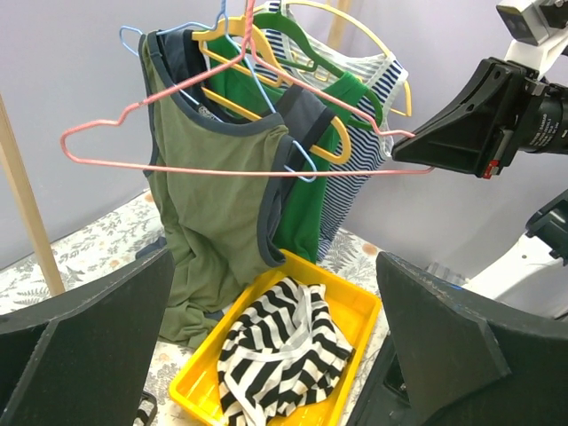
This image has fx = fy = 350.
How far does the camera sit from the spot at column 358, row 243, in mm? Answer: 931 mm
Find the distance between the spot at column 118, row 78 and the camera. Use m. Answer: 0.753 m
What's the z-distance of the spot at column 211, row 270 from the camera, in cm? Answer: 68.2 cm
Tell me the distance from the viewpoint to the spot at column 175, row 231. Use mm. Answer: 725 mm
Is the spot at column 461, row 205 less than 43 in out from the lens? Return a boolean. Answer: true
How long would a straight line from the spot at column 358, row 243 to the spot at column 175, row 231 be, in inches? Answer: 18.9 in
